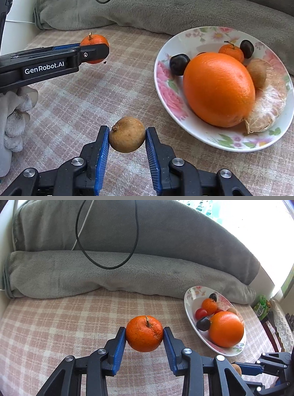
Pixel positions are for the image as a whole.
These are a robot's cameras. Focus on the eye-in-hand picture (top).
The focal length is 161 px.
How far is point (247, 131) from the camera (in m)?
0.116
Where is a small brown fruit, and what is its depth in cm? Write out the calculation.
Location: (127, 135)
Edge pixels: (113, 149), (141, 121)
Size in the image = sqrt((141 - 113)^2 + (149 - 121)^2) = 40 px
Actual size: about 2.8 cm
Depth = focal length * actual size / size in the image = 161 * 2.8 / 40 = 11.3 cm
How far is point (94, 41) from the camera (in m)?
0.195
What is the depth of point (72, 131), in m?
0.186
